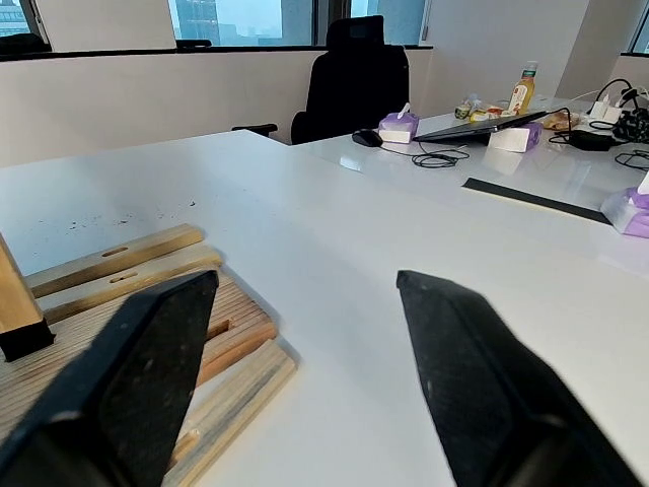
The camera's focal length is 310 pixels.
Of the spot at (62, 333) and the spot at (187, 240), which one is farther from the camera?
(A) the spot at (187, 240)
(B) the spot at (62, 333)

(A)

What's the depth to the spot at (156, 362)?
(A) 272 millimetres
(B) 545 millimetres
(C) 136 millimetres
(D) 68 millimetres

(D)

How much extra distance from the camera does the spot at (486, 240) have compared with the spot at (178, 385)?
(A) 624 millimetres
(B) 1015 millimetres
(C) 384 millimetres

(C)

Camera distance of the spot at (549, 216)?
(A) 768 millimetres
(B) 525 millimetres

(B)

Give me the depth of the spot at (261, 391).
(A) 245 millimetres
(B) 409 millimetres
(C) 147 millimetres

(A)

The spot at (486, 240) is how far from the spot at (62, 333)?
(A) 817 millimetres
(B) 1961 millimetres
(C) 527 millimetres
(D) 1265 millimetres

(C)

